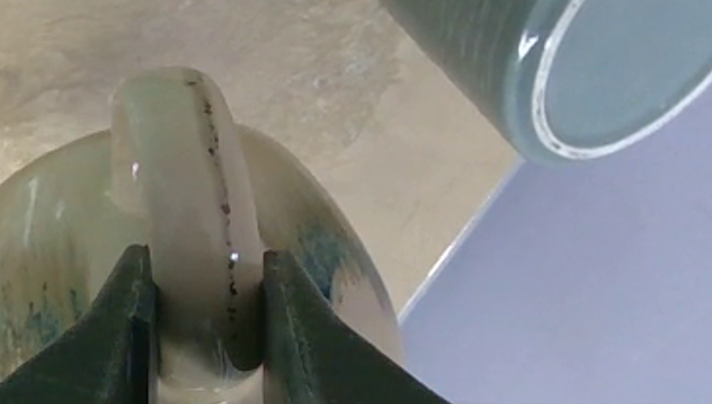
Question: Is the cream glazed mug seen at (24, 254) nearer to the camera than the spot at (500, 403), or the other way round?
Answer: That would be the cream glazed mug seen at (24, 254).

Question: Along the viewing direction, how far away is the spot at (672, 256)? A rough figure will do.
Answer: I'd say 42 centimeters.

Question: How far back from the lens is the spot at (240, 0)? A rough figure will do.
Answer: 27 centimeters or so.

Question: the depth at the spot at (506, 12)? A rough figure will do.
Answer: The spot at (506, 12) sits about 23 centimeters away.

Question: How far from the camera would you say the spot at (342, 282) is? A rough figure will do.
Answer: Close to 17 centimeters.

Question: At what distance from the camera does the spot at (252, 285) appear? A rough figure will do.
Answer: 13 centimeters or so.

Question: Does the spot at (305, 319) fall at a range of less than 6 centimeters from the camera?
Answer: no

Question: How far would I have to move to get from the cream glazed mug seen at (24, 254) to the spot at (506, 12) in a straight line? A rough figure will do.
Answer: About 14 centimeters apart.

